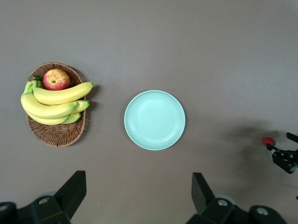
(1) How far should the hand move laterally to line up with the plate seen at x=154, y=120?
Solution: 2.3 cm right.
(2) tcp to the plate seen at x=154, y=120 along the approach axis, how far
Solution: 44.6 cm.
